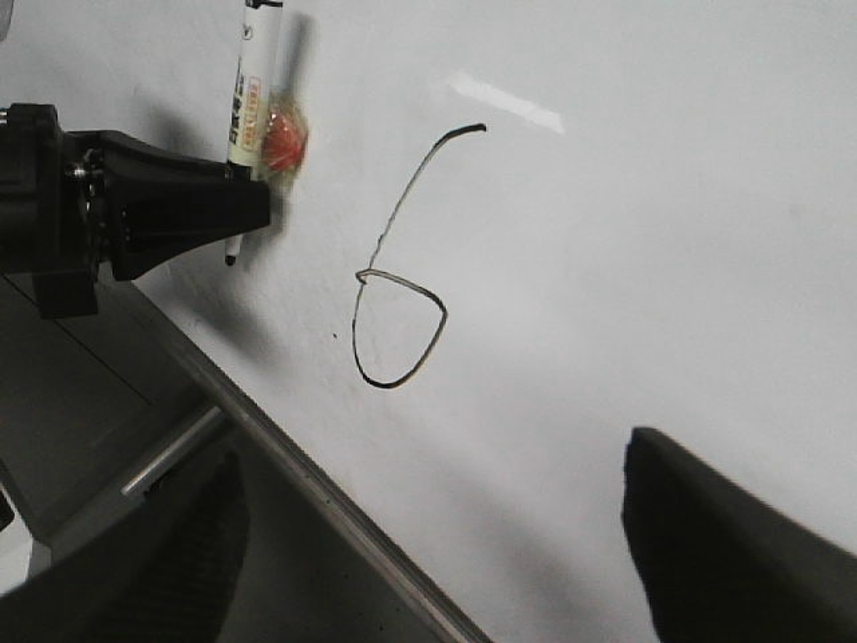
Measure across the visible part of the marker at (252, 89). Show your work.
Physical size ≈ 1.6 cm
Edge pixels: (234, 87), (269, 91)
Apparent size = √((269 − 234)² + (91 − 87)²) = 35 px
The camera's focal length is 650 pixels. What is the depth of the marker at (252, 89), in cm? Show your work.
Distance from the camera = focal length × physical size / apparent size = 650 × 1.6 / 35 = 29.7 cm
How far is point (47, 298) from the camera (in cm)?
26.1
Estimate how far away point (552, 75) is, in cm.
22.6
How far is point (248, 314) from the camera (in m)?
0.37
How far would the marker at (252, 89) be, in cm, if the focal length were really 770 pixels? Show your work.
Distance from the camera = focal length × physical size / apparent size = 770 × 1.6 / 35 = 35.2 cm
